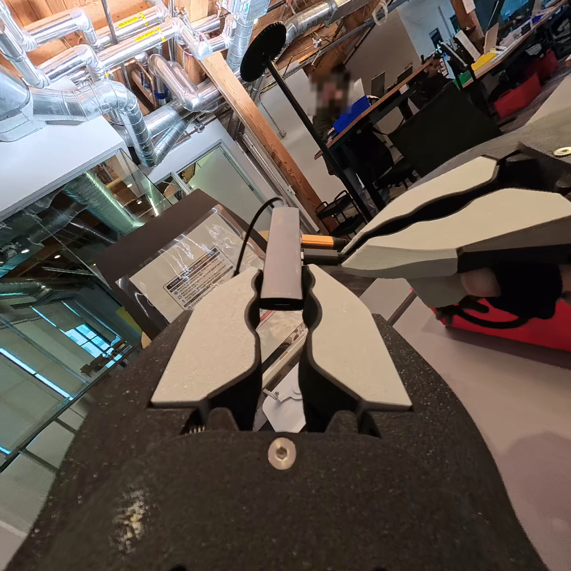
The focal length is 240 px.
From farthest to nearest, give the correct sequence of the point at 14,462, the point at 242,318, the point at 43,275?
the point at 43,275 > the point at 14,462 > the point at 242,318

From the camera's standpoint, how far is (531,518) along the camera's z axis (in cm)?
22.1

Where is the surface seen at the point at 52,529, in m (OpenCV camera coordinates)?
(-0.041, 0.043, 0.042)

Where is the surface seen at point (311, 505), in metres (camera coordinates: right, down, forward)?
(0.005, 0.039, 0.043)

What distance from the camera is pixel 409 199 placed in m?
0.137

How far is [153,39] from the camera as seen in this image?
2149 millimetres

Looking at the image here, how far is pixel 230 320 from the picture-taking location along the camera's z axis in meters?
0.089

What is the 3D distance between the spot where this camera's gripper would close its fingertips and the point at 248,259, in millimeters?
350

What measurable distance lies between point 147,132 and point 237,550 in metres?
3.427

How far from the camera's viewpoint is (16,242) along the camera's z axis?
3145 mm

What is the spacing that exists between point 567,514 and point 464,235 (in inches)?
11.89

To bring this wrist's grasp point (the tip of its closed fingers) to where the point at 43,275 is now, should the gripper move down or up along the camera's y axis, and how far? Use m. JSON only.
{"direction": "up", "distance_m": 0.196}

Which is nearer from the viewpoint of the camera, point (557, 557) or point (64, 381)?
point (557, 557)

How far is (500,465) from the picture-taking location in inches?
10.28

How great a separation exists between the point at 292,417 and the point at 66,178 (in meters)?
2.867

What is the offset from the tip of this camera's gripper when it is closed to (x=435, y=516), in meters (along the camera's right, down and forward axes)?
(0.027, 0.049, -0.102)

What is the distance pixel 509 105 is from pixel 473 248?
486.4 cm

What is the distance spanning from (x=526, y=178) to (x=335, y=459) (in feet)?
0.522

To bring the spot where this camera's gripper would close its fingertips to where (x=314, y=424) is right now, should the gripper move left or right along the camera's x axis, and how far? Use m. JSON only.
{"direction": "right", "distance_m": 0.055}

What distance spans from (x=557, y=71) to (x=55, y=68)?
19.527ft

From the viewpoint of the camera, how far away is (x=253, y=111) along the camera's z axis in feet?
9.039

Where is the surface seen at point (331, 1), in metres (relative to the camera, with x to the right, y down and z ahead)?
(0.658, -4.063, 3.429)

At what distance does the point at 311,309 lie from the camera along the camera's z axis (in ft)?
0.329

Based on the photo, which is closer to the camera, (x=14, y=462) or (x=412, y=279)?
(x=412, y=279)

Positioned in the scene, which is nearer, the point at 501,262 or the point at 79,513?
the point at 79,513

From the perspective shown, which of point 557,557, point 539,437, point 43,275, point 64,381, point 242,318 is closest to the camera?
point 242,318

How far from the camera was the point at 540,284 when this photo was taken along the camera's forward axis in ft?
0.356
